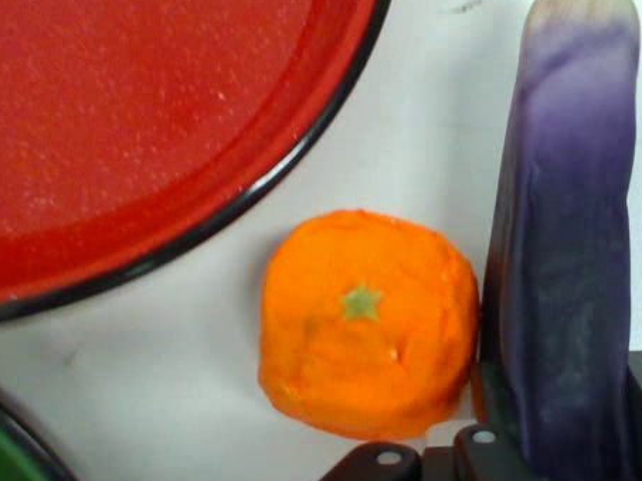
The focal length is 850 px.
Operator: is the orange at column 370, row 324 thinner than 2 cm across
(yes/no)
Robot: No.
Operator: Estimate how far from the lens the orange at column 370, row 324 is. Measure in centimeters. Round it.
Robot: 19 cm.
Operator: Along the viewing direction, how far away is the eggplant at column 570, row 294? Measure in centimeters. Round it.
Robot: 18 cm.
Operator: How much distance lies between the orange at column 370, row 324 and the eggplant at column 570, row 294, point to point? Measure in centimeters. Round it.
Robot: 5 cm.
